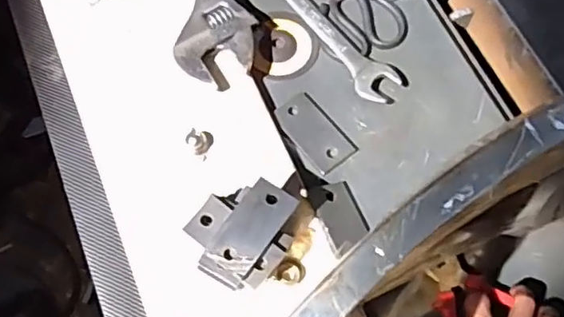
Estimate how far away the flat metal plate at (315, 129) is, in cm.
70.1
